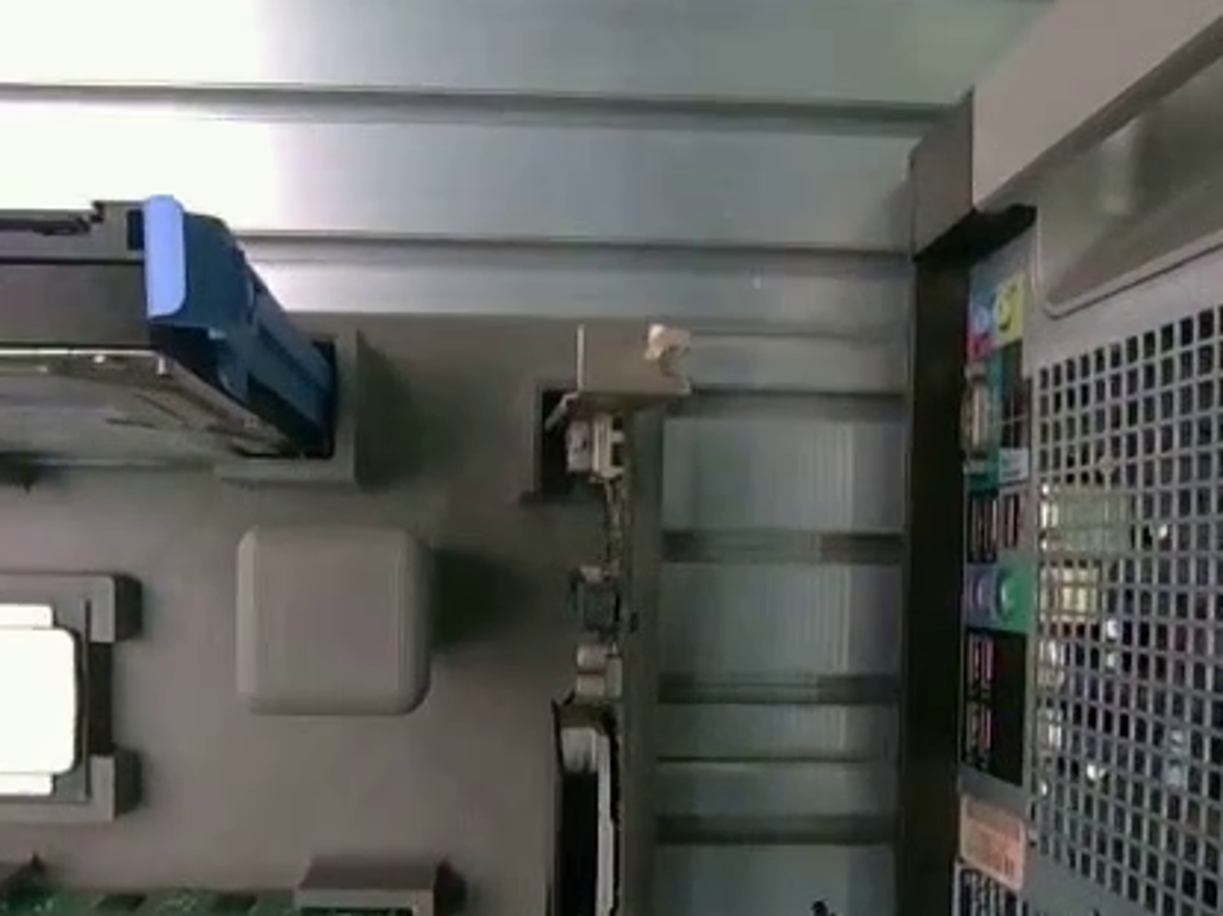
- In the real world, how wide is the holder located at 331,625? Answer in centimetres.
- approx. 2.9 centimetres
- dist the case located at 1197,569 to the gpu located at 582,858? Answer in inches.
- approx. 5.1 inches
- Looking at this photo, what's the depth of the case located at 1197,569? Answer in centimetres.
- approx. 20.4 centimetres
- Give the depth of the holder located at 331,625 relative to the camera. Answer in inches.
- approx. 6.9 inches
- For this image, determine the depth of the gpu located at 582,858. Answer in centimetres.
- approx. 24.4 centimetres
